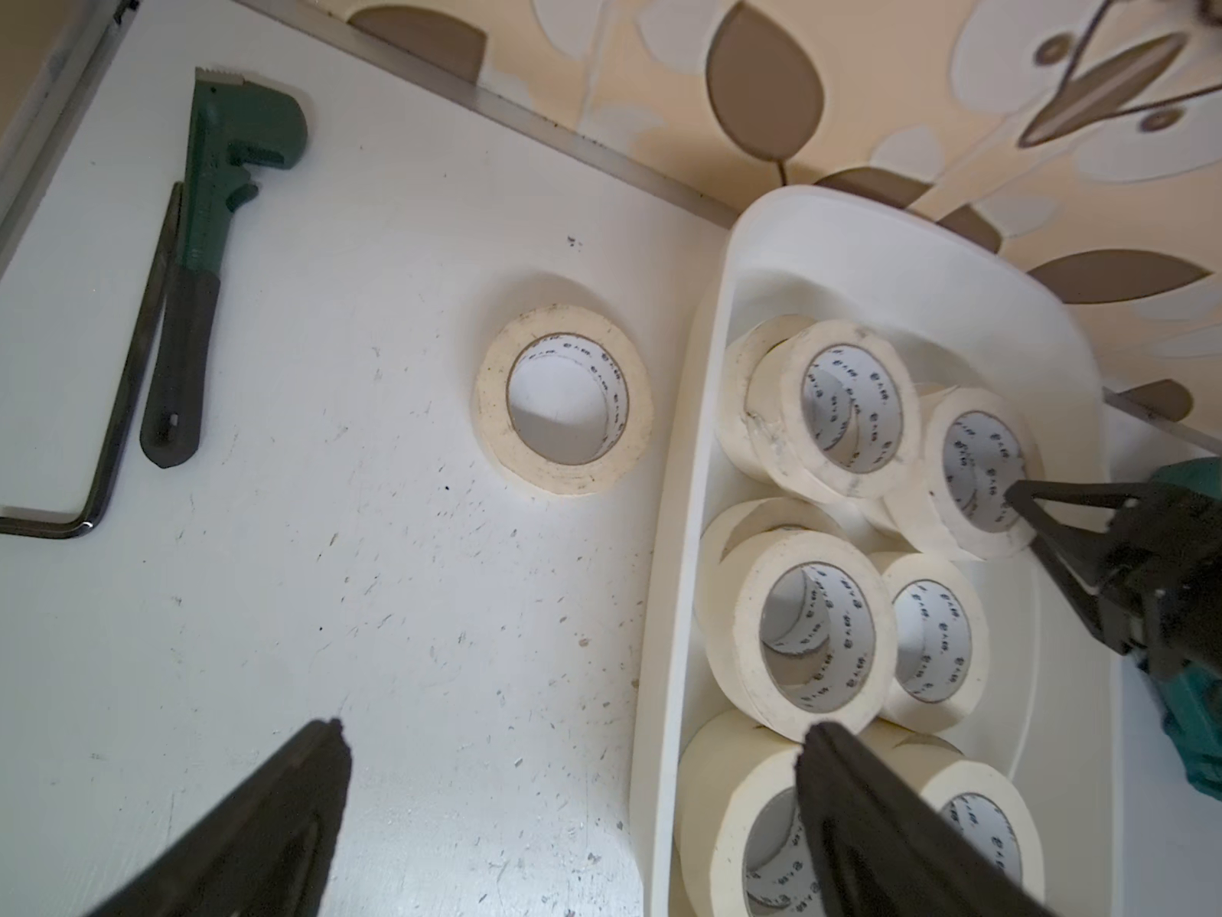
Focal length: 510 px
A gripper closing on the top roll @ (830, 393) needs an opening of about 11.9 centimetres.
For the tape roll @ (555, 339), the width is 11.3 centimetres.
Along the camera's viewing axis, the hex key @ (4, 524) is 25.9 centimetres out.
